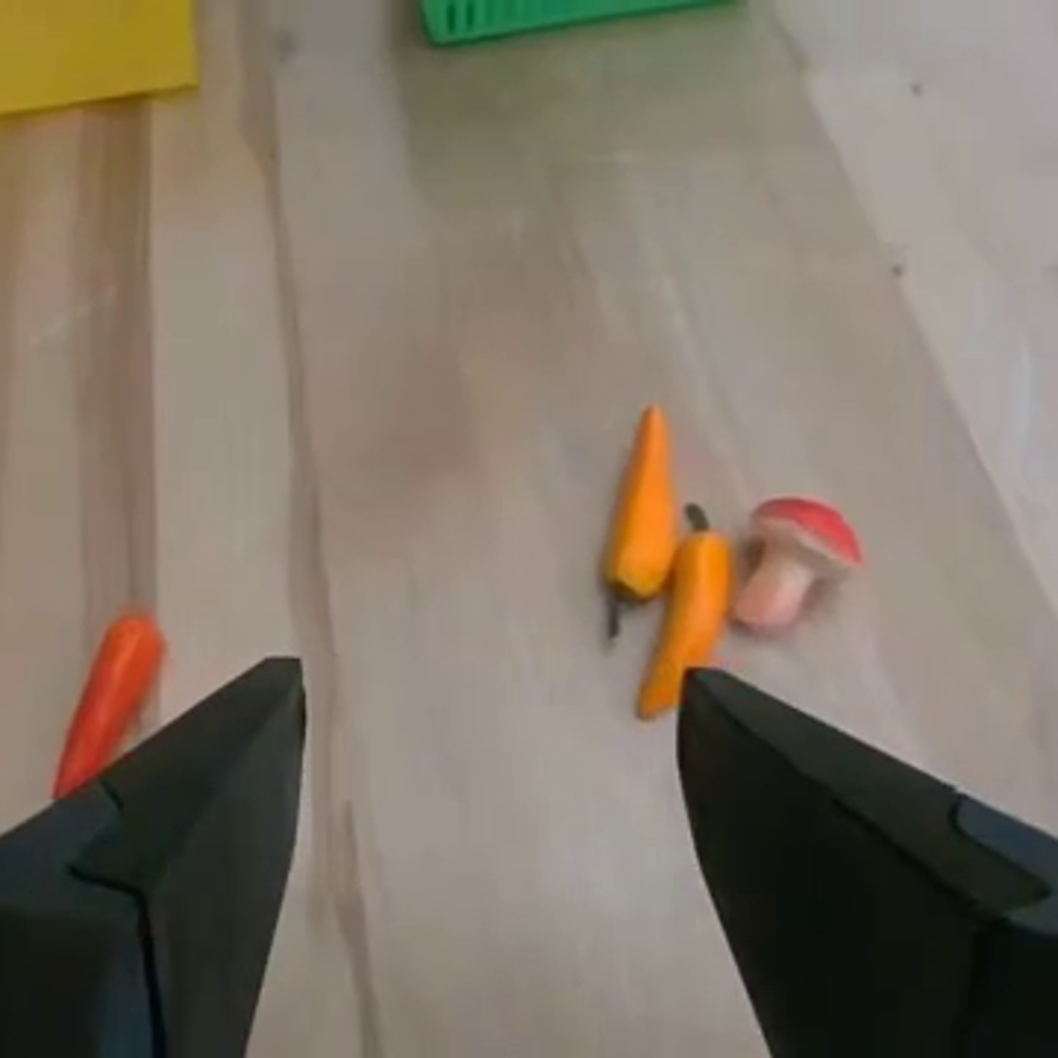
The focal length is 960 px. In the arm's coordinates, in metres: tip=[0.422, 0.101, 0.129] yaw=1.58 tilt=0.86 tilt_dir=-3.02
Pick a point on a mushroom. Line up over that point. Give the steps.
Mushroom: at (794, 559)
Going straight down, the gripper lands at: (529, 877)
Offset right in the image: about 0.071 m
Offset up in the image: about 0.072 m
Image right, in the arm's axes = (cos(yaw), sin(yaw)) = (cos(1.58), sin(1.58)) = (-0.009, 1.000)
Image up, in the arm's axes = (-sin(yaw), cos(yaw)) = (-1.000, -0.009)
Move = offset right * image right + offset up * image up = 0.071 * (-0.009, 1.000) + 0.072 * (-1.000, -0.009) = (-0.073, 0.070) m
Target = tip + move = (0.422, 0.101) + (-0.073, 0.070) = (0.349, 0.171) m
Distance to move = sqrt((-0.073)^2 + 0.070^2) = 0.101 m
Lined up already (within 0.02 m)? 0.101 >= 0.02, so no
